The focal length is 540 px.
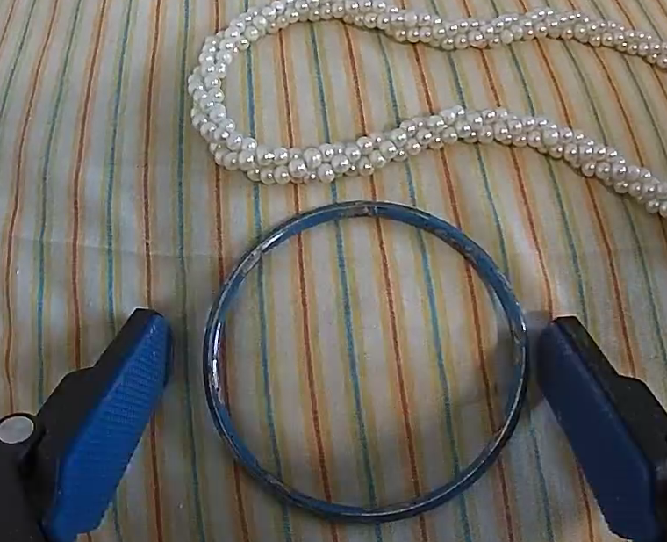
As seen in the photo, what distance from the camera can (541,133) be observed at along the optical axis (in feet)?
0.409

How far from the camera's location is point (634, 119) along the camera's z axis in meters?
0.130

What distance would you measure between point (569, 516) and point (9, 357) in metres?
0.132

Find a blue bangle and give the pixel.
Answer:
(364, 361)

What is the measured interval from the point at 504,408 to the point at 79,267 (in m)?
0.101

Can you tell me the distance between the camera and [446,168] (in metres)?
0.126

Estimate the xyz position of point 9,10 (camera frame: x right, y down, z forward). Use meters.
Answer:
(-0.110, -0.081, 0.141)

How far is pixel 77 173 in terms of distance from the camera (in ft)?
0.409

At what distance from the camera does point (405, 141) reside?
0.407ft

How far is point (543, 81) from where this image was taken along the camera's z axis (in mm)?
133

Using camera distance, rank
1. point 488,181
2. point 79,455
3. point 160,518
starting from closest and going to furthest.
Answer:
point 79,455 → point 160,518 → point 488,181

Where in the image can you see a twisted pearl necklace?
(434, 97)

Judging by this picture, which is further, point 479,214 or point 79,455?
point 479,214

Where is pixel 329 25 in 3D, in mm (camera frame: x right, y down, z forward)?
(-1, -67, 138)

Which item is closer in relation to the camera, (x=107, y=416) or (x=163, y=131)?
(x=107, y=416)

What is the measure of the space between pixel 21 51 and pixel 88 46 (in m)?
0.024

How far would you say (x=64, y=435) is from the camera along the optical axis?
7.3cm

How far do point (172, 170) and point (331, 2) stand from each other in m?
0.063

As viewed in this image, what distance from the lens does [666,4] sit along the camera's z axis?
0.471 ft
